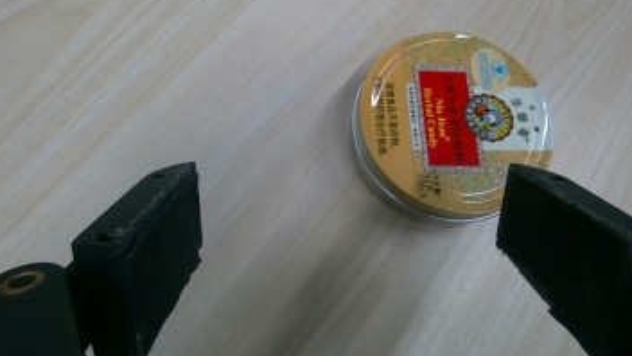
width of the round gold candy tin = 0.070 metres
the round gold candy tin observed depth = 0.136 metres
